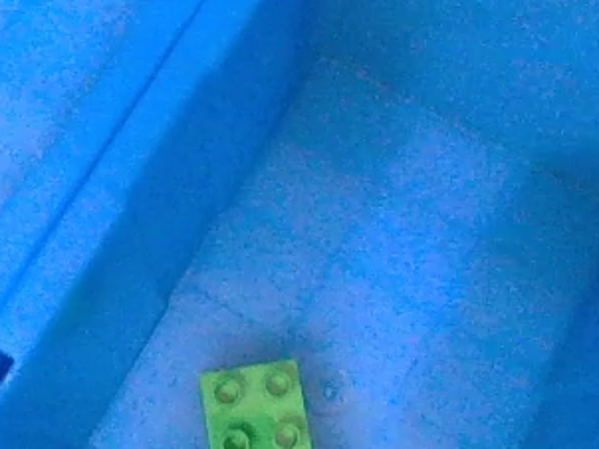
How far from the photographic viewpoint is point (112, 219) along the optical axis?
165mm

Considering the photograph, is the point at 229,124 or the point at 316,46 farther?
the point at 316,46

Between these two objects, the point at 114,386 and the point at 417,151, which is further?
the point at 417,151

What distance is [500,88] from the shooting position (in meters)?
0.265

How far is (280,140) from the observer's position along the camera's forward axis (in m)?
0.289

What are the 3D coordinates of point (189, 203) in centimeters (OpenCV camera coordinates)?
(-3.2, -0.6, 22.2)

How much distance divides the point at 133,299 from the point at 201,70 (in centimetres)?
7.2

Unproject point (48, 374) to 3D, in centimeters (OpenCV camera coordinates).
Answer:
(-5.8, 3.5, 17.4)

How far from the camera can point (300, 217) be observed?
0.282m

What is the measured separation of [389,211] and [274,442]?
0.095 metres

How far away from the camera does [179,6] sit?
181 mm

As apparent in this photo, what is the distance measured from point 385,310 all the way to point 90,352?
0.114m

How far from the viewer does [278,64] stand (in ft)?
0.782

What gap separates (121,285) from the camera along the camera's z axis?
0.195m

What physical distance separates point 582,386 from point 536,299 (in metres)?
0.045

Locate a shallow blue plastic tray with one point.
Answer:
(76,277)

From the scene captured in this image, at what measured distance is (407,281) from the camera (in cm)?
27.9

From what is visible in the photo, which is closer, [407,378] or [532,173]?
[407,378]
